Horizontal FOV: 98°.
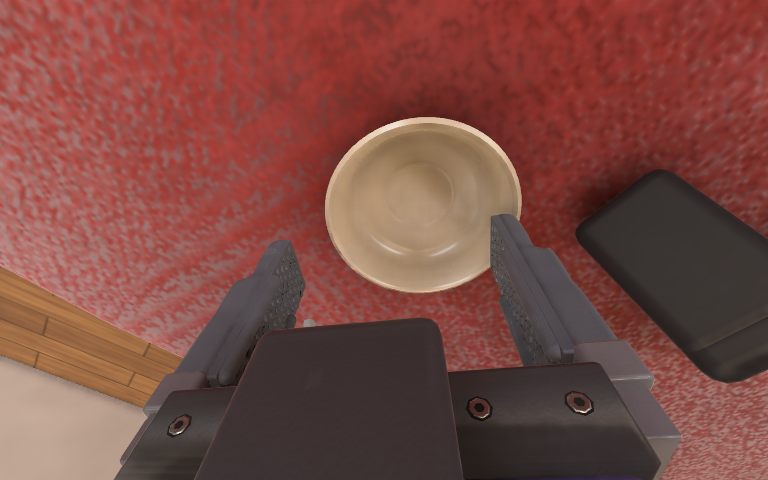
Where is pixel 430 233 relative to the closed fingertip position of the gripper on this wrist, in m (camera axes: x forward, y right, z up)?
(0.028, 0.022, 0.010)

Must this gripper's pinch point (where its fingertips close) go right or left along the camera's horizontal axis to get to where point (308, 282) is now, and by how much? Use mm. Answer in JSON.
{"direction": "left", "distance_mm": 53}

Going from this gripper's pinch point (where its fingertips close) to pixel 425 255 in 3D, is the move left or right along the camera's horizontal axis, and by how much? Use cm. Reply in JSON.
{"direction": "right", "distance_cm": 2.0}

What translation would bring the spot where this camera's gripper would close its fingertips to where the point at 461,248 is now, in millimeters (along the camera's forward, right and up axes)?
(24, 39, 1)

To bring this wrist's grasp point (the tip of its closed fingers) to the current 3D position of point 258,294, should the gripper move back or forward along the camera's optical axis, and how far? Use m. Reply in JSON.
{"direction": "back", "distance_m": 0.036}

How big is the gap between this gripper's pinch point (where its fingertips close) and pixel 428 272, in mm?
34

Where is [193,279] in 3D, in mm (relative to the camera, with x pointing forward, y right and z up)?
(221, -126, -26)

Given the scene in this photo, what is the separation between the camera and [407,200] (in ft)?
0.59

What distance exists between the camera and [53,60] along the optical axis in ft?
0.51

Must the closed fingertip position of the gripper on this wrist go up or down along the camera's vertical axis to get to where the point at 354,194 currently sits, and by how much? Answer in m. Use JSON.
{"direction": "up", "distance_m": 0.029}

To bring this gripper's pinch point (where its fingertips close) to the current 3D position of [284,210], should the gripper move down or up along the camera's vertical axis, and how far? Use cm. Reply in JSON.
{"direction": "up", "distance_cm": 2.3}

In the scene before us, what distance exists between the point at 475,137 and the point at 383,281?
84 millimetres

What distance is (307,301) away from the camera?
0.23m

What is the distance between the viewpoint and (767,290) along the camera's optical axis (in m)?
0.12

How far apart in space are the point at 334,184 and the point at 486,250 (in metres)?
0.08

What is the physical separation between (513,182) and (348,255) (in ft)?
0.28

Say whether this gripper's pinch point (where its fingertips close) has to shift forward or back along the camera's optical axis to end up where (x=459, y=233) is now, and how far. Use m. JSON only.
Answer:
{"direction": "forward", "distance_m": 0.024}

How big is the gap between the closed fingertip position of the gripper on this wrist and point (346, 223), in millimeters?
29

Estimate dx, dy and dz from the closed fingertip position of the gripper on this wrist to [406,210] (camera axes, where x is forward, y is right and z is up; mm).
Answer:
(24, 9, 22)

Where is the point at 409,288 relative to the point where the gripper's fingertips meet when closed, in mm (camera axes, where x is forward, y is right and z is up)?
(18, 10, -20)
